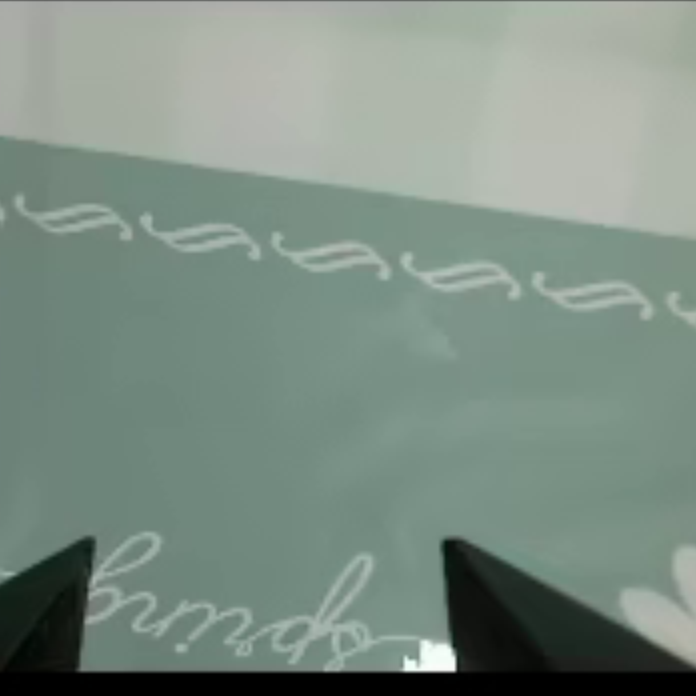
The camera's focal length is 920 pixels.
How far away does pixel [302, 222] sit from the point where this was shot?
(A) 15.0 centimeters
(B) 25.6 centimeters

B

Which is nearer in depth, pixel [110, 198] or pixel [622, 594]?
(A) pixel [110, 198]
(B) pixel [622, 594]

A

Tell me which of pixel [474, 574] and pixel [2, 414] sits nearer to the lens.
(A) pixel [474, 574]
(B) pixel [2, 414]

A

Depth of pixel [370, 350] from the viewer?
(A) 14.1 centimeters
(B) 26.6 centimeters
(C) 7.4 centimeters
(D) 50.3 centimeters

B

What's the spatial distance between pixel [2, 414] and pixel [370, 350]?
(A) 82.5 centimeters
(B) 21.9 centimeters
(C) 42.5 centimeters
(D) 11.3 centimeters

D

What depth does the camera see pixel [382, 586] at?
(A) 28.9 centimeters
(B) 60.7 centimeters
(C) 13.7 centimeters
(D) 6.5 centimeters

A

